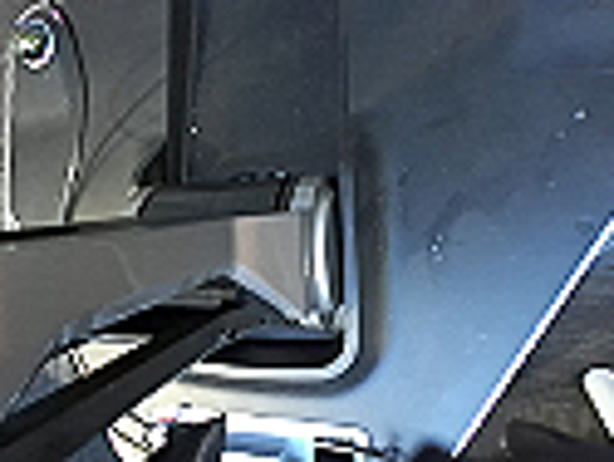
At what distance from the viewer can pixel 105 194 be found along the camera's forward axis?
1.526ft

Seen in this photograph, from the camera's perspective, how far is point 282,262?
28.1cm

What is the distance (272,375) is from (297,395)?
3.2 centimetres

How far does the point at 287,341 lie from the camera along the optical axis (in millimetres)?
413

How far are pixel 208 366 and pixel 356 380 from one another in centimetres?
13.9

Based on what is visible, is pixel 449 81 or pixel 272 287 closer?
pixel 272 287

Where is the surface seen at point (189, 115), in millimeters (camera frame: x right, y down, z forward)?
(-129, -126, 464)

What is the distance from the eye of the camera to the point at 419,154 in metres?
0.37

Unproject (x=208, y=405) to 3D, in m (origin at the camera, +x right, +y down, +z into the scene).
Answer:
(-0.098, 0.173, 0.421)

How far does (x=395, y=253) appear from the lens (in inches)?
14.75

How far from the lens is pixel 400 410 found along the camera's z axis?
14.50 inches

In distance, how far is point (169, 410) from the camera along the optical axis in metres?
0.44

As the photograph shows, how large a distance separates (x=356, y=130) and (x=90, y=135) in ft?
0.98

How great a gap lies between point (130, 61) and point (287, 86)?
178 mm

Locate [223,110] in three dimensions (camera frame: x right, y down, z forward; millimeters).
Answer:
(-90, -129, 459)

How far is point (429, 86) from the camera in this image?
14.69 inches

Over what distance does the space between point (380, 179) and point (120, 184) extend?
0.28 metres

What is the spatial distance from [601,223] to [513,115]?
108mm

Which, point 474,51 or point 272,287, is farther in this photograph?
point 474,51

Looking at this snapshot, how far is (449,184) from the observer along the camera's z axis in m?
0.36
